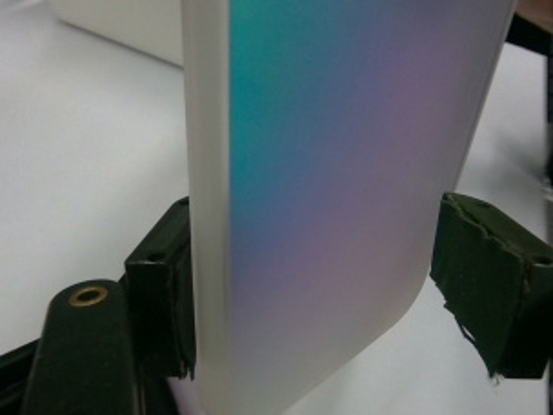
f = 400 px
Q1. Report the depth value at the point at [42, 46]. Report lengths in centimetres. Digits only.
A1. 31

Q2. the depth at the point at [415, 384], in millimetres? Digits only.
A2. 177

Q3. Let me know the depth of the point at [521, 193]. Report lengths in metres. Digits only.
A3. 0.26

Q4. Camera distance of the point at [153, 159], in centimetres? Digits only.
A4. 25

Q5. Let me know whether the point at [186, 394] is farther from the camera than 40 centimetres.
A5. Nope

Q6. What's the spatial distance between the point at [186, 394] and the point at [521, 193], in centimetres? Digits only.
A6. 24

